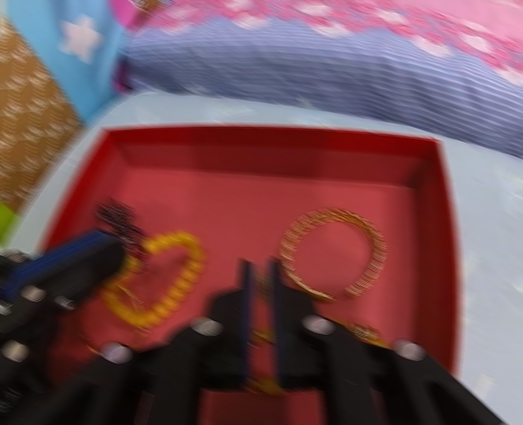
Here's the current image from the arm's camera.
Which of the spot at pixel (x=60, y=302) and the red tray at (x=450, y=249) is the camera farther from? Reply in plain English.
Probably the red tray at (x=450, y=249).
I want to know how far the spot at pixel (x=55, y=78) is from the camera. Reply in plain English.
The spot at pixel (x=55, y=78) sits about 24.4 cm away.
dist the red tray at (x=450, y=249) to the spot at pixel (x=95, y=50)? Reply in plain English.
About 40.9 cm, straight-line.
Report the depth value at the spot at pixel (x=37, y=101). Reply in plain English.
Looks like 23.3 cm.
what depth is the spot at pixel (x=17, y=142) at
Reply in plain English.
Maybe 22.7 cm.
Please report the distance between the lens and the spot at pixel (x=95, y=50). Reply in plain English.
Depth: 28.4 cm.
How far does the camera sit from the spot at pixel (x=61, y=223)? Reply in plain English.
17.1 cm from the camera.
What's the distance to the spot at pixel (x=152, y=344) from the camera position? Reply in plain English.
16.2 cm, roughly.
